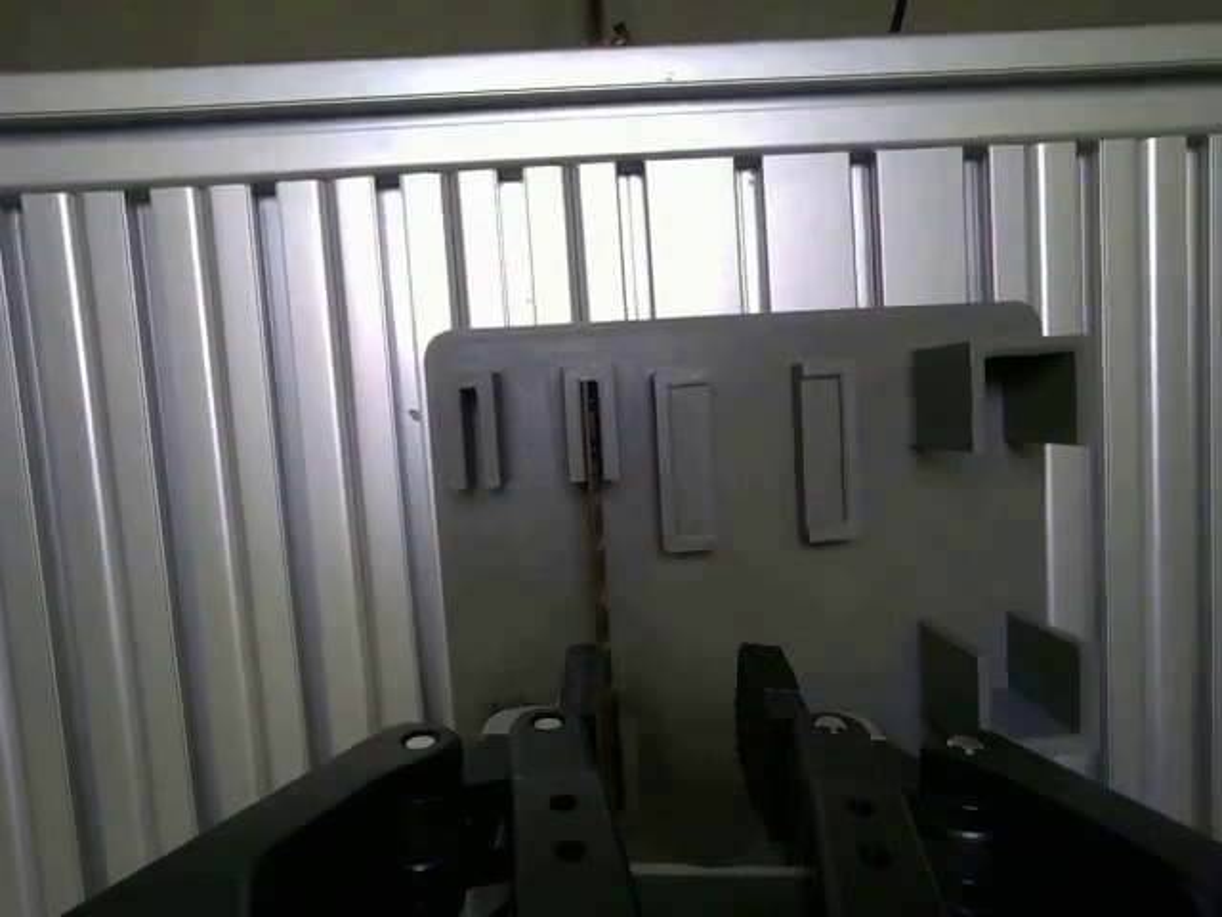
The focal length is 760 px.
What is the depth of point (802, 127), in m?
0.251
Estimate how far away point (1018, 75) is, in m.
0.254
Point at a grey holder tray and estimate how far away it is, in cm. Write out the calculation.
Pixel: (825, 476)
Edges: (445, 605), (1043, 572)
Size in the image = √((1043 − 445)² + (605 − 572)²) = 599 px
Physical size ≈ 20.6 cm
Distance from the camera = focal length × physical size / size in the image = 760 × 20.6 / 599 = 26.1 cm
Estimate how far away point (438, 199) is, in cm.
24.6
